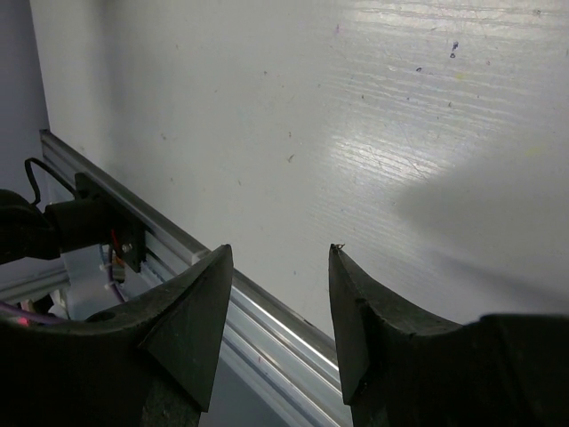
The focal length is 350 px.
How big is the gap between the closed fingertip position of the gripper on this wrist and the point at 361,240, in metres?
0.066

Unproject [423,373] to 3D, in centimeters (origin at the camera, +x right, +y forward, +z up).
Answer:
(1.9, 5.0, -2.3)

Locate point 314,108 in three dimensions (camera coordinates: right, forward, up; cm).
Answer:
(1.3, 20.1, 5.9)

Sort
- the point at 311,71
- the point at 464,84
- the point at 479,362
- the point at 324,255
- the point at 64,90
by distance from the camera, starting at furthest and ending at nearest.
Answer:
the point at 64,90, the point at 324,255, the point at 311,71, the point at 464,84, the point at 479,362

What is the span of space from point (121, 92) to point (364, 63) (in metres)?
0.297

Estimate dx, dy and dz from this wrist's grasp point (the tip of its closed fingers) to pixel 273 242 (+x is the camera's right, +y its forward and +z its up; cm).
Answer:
(-0.8, 10.2, -0.4)

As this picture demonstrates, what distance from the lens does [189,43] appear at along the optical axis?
0.267 metres

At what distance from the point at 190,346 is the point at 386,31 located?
0.156 m

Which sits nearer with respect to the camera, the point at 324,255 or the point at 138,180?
the point at 324,255

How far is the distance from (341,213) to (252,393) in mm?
208

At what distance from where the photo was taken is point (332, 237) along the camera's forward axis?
0.697ft

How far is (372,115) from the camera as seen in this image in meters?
0.177

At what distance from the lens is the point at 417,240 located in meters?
0.175

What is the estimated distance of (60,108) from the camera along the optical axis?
0.520 m

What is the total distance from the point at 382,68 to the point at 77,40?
16.47 inches

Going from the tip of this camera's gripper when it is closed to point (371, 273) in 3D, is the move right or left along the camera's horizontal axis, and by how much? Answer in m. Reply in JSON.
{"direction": "right", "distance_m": 0.051}

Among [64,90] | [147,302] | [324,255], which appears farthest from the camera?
[64,90]

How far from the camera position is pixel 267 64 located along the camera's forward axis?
218mm

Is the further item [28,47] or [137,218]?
[28,47]

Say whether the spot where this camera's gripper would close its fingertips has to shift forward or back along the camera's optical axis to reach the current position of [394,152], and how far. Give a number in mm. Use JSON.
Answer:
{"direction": "forward", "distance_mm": 24}

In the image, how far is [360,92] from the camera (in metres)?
0.178

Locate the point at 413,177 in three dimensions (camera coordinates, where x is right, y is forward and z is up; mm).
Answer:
(59, 169, 17)

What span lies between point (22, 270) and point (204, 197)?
58.9cm

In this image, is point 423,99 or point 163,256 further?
point 163,256

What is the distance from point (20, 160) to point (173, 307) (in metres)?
0.709

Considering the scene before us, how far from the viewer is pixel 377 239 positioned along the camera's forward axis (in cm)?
19.1

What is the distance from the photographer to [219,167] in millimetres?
276
